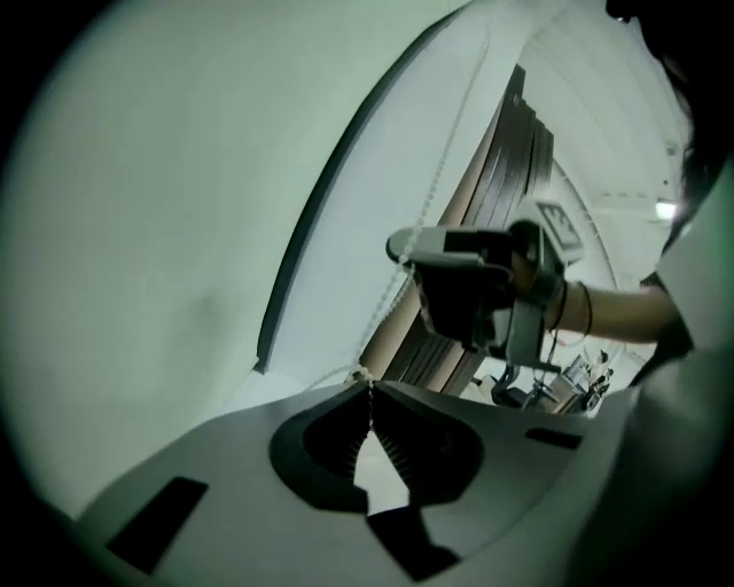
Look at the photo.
What distance separates the surface at x=345, y=141 from the surface at x=309, y=327? Give it in cm.
49.3 centimeters.
Depth to the surface at x=415, y=300, please. Give it in cm.
53.1 centimeters.
What's the depth of the surface at x=307, y=372 in this frame? Give it in cm.
56.3 centimeters.
